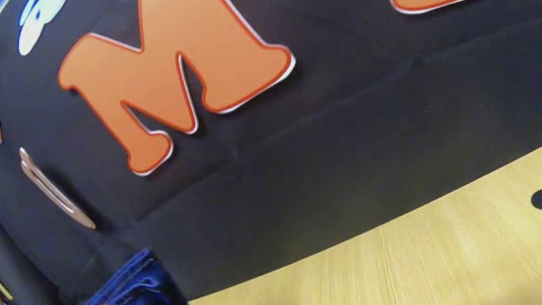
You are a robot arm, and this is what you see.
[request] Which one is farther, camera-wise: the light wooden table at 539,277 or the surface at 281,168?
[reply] the surface at 281,168
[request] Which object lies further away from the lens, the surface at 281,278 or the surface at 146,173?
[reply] the surface at 281,278
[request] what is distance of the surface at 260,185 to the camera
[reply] 53.5 centimeters
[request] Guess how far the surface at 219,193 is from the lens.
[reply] 55.6 centimeters
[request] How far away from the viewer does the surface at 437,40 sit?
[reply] 35.9 centimeters
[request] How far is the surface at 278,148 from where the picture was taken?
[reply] 49.1 centimeters
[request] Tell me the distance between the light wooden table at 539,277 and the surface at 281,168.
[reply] 44.1 centimeters
